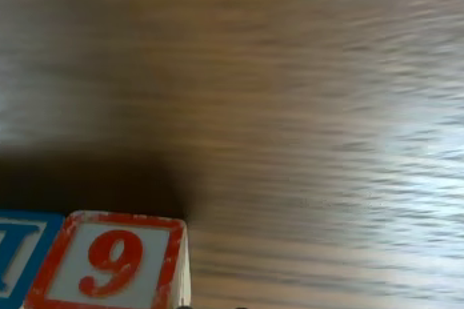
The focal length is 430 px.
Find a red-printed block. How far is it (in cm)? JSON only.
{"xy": [112, 284], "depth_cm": 9.2}
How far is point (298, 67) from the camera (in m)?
0.08
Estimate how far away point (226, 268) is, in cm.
11.8
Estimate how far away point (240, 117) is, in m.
0.09
